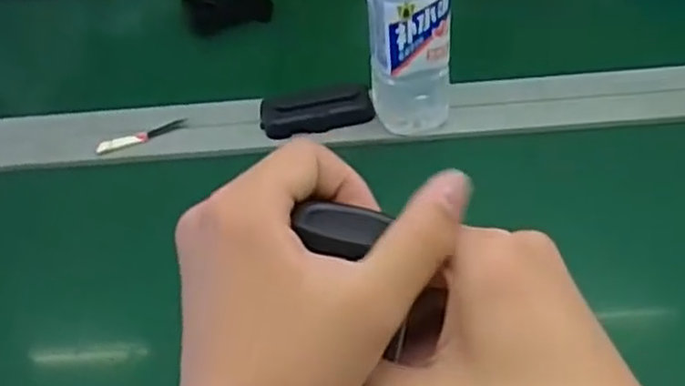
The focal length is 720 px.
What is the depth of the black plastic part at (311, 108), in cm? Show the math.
Edge pixels: (260, 121), (371, 100)
True size across the line of sight ≈ 10.9 cm
Size in the image = √((371 - 260)² + (121 - 100)²) = 113 px
Distance from the camera = focal length · true size / size in the image = 720 · 10.9 / 113 = 69.5 cm
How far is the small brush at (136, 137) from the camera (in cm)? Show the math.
Edge pixels: (95, 149), (184, 123)
True size across the line of sight ≈ 9.1 cm
Size in the image = √((184 - 95)² + (149 - 123)²) = 93 px
Distance from the camera = focal length · true size / size in the image = 720 · 9.1 / 93 = 70.5 cm
